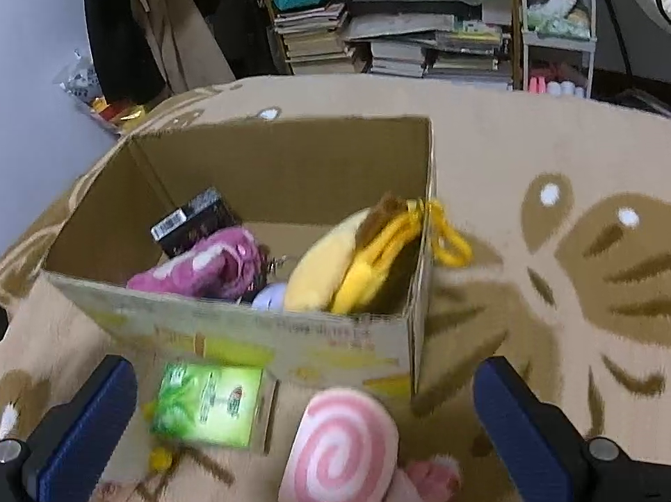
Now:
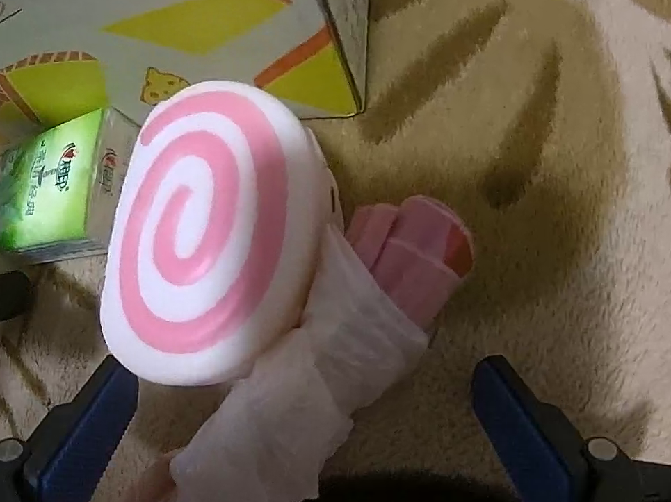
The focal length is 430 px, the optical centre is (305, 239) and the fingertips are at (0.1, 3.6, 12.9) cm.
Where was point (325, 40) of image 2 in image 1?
[407, 376]
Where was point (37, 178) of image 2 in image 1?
[209, 400]
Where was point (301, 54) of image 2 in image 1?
[392, 379]
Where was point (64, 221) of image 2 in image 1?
[233, 435]
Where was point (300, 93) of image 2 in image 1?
[384, 390]
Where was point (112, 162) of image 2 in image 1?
[263, 402]
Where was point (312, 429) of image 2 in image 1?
out of view
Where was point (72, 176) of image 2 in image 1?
[242, 409]
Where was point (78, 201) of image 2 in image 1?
[245, 425]
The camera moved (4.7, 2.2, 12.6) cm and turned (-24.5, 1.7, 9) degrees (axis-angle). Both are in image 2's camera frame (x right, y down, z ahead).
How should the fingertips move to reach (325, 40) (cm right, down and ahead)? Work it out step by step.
Same point in image 1: (407, 376)
Lens distortion: too large to triangulate
Depth by eye ≈ 11.0 cm
Right of the camera ≈ 0.5 cm
Down from the camera ≈ -5.5 cm
Offset = (right, down, depth) - fingertips = (0.5, -5.5, 11.0) - (0.1, 3.6, 12.9) = (0.4, -9.1, -1.9) cm
Between the fingers? no
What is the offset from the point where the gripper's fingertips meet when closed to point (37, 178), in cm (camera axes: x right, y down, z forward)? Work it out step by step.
Same point in image 1: (209, 400)
Lens distortion: too large to triangulate
Depth by eye ≈ 14.8 cm
Right of the camera ≈ -10.8 cm
Down from the camera ≈ -2.5 cm
Offset = (right, down, depth) - fingertips = (-10.8, -2.5, 14.8) - (0.1, 3.6, 12.9) = (-10.9, -6.1, 1.9) cm
Between the fingers? no
